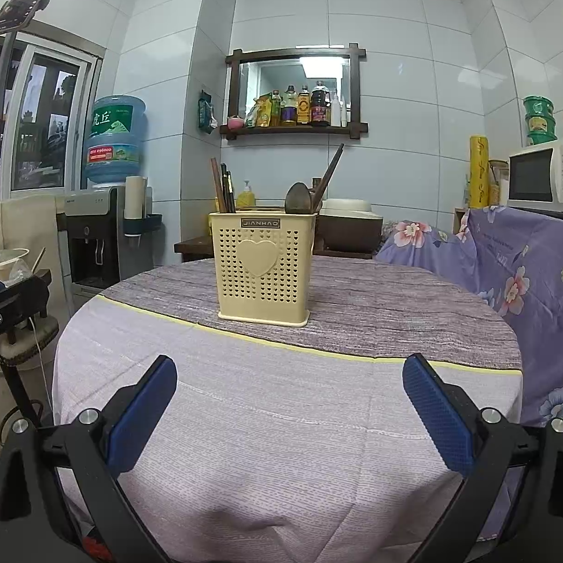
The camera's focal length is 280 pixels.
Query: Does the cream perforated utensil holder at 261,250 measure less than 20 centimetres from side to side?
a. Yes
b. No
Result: a
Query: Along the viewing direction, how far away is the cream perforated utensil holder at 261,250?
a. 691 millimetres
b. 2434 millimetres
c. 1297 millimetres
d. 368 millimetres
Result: d
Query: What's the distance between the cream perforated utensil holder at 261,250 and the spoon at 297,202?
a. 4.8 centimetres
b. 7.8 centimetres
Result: b
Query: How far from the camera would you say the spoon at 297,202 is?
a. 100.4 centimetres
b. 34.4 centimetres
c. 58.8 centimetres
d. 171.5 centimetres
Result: b
